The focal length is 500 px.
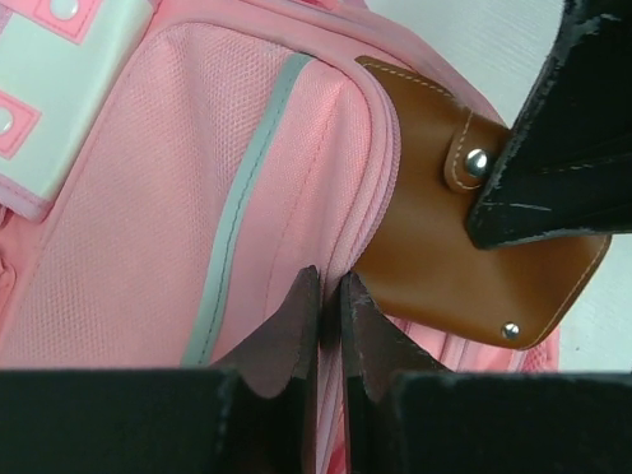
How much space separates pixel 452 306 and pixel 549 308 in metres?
0.034

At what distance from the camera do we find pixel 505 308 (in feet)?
0.561

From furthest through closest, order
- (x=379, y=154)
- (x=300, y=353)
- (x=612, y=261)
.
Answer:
(x=612, y=261) → (x=379, y=154) → (x=300, y=353)

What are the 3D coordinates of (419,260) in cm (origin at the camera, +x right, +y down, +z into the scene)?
(3.5, 0.9, 16.8)

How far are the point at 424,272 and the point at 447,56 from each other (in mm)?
260

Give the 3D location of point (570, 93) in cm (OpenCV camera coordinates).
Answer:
(6.5, -3.6, 12.3)

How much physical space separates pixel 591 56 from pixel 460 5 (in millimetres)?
297

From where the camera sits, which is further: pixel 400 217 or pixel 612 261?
pixel 612 261

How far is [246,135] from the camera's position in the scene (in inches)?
6.73

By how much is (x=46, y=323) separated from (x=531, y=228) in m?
0.181

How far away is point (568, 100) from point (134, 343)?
16.8 centimetres

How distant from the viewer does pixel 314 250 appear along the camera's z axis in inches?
6.08

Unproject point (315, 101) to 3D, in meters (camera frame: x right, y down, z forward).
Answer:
(0.000, -0.042, 0.155)

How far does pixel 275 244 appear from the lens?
0.167 meters

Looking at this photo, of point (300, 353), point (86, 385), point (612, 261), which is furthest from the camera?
point (612, 261)

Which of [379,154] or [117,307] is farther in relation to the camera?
[117,307]

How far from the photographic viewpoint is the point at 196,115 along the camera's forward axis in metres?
0.179

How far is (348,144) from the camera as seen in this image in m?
0.150

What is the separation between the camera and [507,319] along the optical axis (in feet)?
0.562

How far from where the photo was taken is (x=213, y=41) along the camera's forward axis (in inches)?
6.84

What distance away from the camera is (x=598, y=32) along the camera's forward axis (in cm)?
10.9

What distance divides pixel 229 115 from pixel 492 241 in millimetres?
100

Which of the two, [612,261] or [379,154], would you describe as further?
[612,261]
